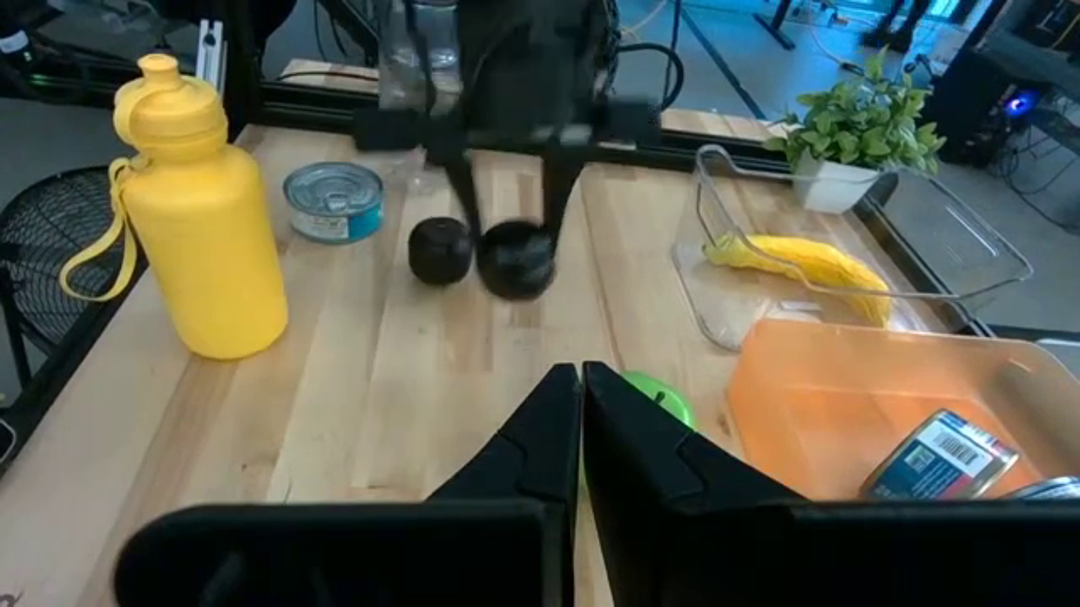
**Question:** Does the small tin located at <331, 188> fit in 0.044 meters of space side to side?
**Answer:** Nope.

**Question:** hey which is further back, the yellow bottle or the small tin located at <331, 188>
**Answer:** The small tin.

